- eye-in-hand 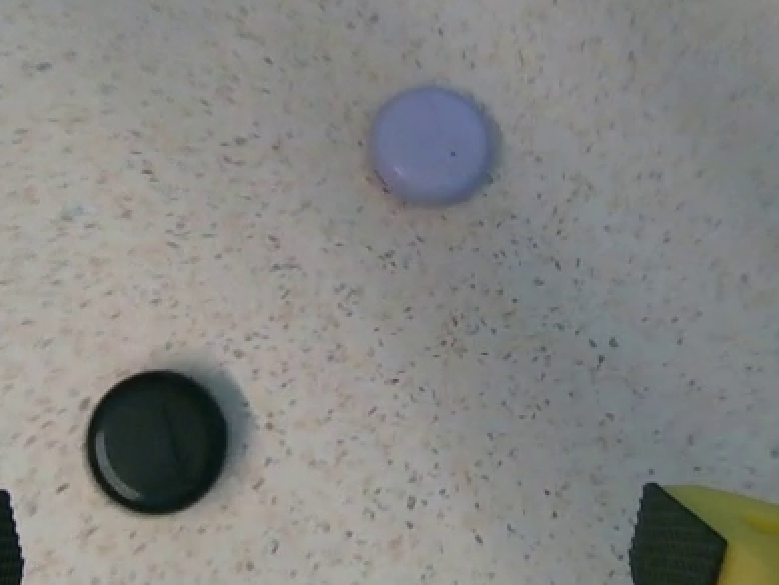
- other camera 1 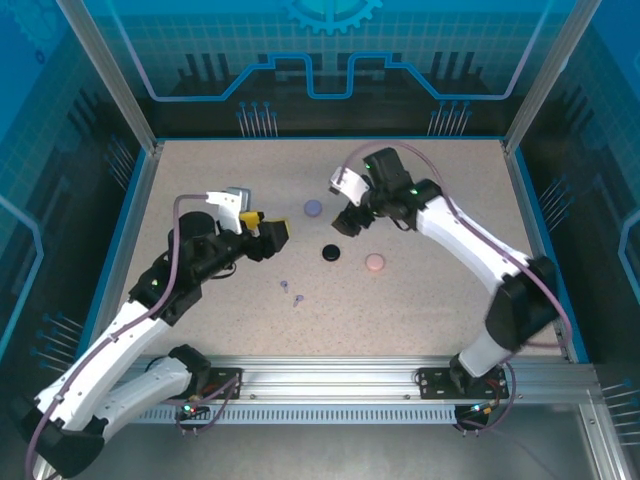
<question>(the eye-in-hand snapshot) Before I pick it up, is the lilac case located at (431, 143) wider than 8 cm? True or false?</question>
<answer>False</answer>
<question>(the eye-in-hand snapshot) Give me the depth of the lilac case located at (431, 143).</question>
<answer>32.2 cm</answer>
